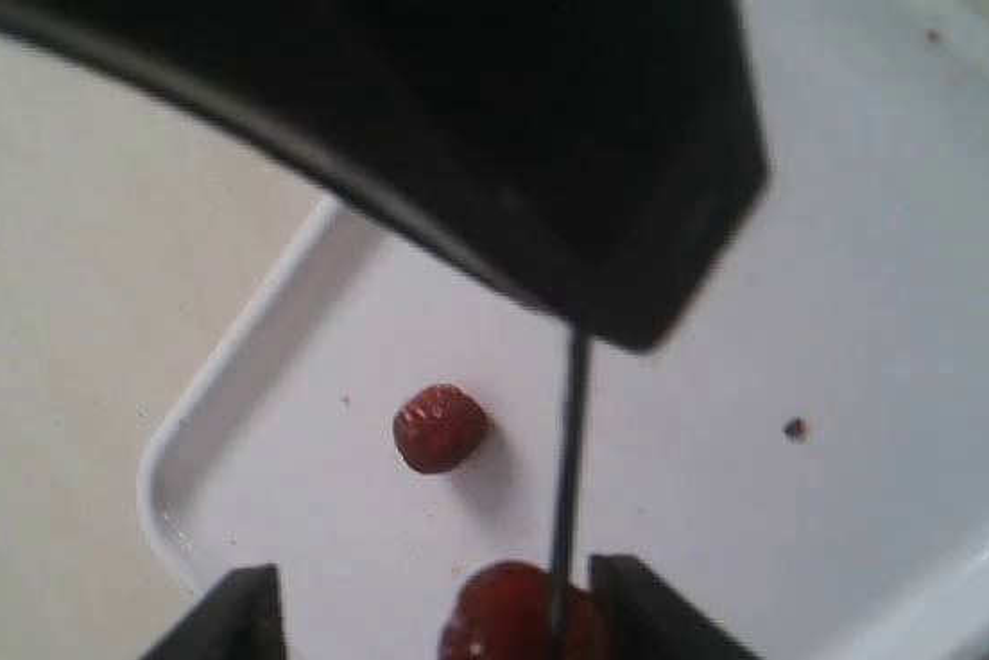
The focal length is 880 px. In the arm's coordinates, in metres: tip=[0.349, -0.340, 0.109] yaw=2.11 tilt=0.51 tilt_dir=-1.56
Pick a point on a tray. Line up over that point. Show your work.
Tray: pixel (839, 546)
Where the gripper would land: (631, 464)
Gap right in the image ≈ 0.049 m
Gap up in the image ≈ -0.015 m
Image right, in the arm's axes = (cos(yaw), sin(yaw)) = (cos(2.11), sin(2.11)) = (-0.513, 0.858)
Image up, in the arm's axes = (-sin(yaw), cos(yaw)) = (-0.858, -0.513)
Move = gap right × image right + gap up × image up = 0.049 × (-0.513, 0.858) + (-0.015) × (-0.858, -0.513) = (-0.012, 0.050) m
Target = tip + move = (0.349, -0.340) + (-0.012, 0.050) = (0.337, -0.290) m
Length of the move = √((-0.012)² + 0.050²) = 0.051 m
Lined up before the move (within 0.02 m)? 0.051 ≥ 0.02, so no
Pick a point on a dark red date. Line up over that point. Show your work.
Dark red date: pixel (441, 425)
Where the gripper would land: (631, 464)
Gap right in the image ≈ -0.047 m
Gap up in the image ≈ 0.009 m
Image right, in the arm's axes = (cos(yaw), sin(yaw)) = (cos(2.11), sin(2.11)) = (-0.513, 0.858)
Image up, in the arm's axes = (-sin(yaw), cos(yaw)) = (-0.858, -0.513)
Move = gap right × image right + gap up × image up = -0.047 × (-0.513, 0.858) + 0.009 × (-0.858, -0.513) = (0.016, -0.045) m
Target = tip + move = (0.349, -0.340) + (0.016, -0.045) = (0.365, -0.385) m
Length of the move = √(0.016² + (-0.045)²) = 0.048 m
Lined up before the move (within 0.02 m)? 0.048 ≥ 0.02, so no
